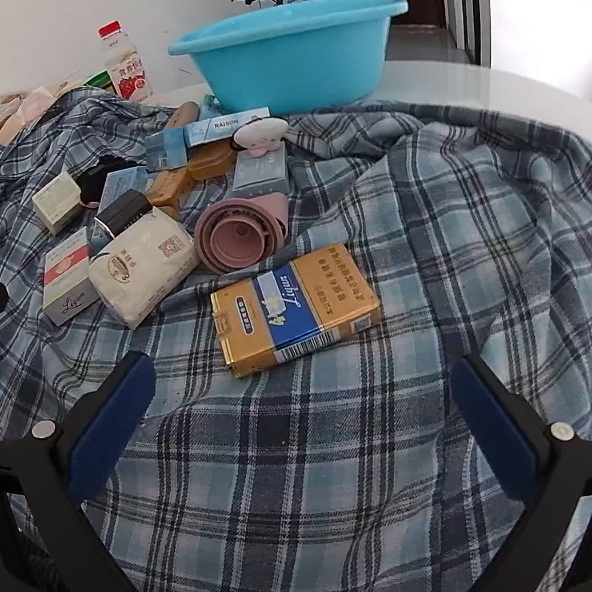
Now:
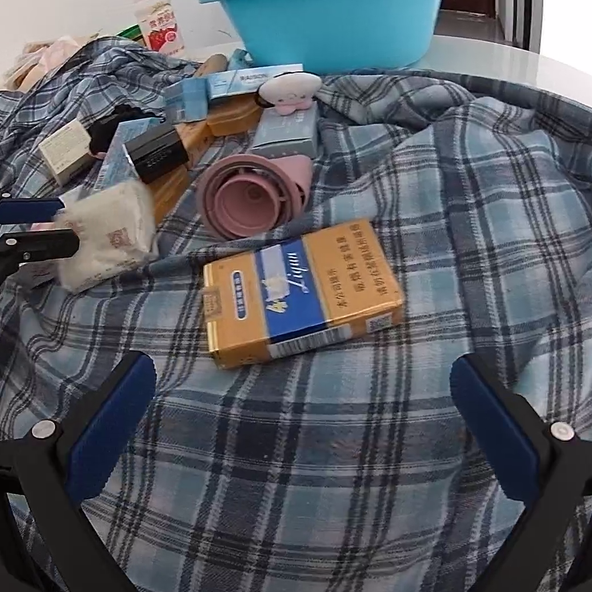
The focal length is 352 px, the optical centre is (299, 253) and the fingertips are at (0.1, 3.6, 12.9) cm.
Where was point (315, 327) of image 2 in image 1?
[310, 332]
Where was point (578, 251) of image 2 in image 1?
[521, 245]
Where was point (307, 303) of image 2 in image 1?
[301, 314]
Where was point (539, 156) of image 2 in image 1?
[482, 169]
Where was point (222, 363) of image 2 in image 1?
[237, 373]
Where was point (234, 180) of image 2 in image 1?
[224, 222]
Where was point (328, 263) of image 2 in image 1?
[314, 281]
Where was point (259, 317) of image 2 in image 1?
[263, 330]
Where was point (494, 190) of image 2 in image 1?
[445, 204]
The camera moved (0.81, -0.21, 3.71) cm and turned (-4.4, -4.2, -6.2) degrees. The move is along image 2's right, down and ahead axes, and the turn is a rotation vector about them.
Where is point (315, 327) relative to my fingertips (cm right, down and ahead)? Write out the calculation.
Same point in image 1: (310, 332)
Lens distortion: too large to triangulate
Estimated depth ~ 14.2 cm
Right of the camera = (x - centre x) * depth / focal length = (315 - 299) * 14.2 / 352 = 0.6 cm
Down from the camera = (y - centre y) * depth / focal length = (327 - 253) * 14.2 / 352 = 3.0 cm
From the fingertips = (right, down, depth) - fingertips = (0.6, 3.0, 14.2) - (0.1, 3.6, 12.9) = (0.5, -0.6, 1.3) cm
Is that point where the fingertips would close? maybe
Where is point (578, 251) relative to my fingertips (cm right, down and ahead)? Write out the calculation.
Same point in image 1: (521, 245)
Lens distortion: too large to triangulate
Estimated depth ~ 14.6 cm
Right of the camera ~ 15.1 cm
Down from the camera ~ -0.1 cm
From the fingertips = (right, down, depth) - fingertips = (15.1, -0.1, 14.6) - (0.1, 3.6, 12.9) = (15.0, -3.7, 1.7) cm
Is that point where the fingertips would close? no
